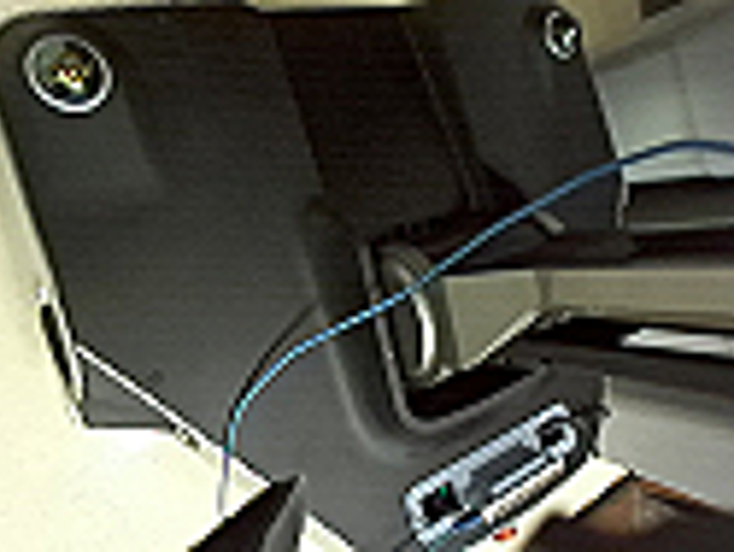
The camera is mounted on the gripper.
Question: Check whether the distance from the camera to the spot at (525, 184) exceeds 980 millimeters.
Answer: No

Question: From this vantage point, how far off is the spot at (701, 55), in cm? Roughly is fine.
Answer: 65 centimeters

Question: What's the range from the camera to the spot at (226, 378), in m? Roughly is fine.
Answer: 0.42 meters

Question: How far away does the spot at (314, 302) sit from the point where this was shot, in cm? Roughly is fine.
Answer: 46 centimeters

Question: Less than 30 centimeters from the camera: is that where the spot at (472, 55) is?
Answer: No

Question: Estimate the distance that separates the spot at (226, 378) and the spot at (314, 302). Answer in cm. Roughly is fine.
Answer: 9 centimeters

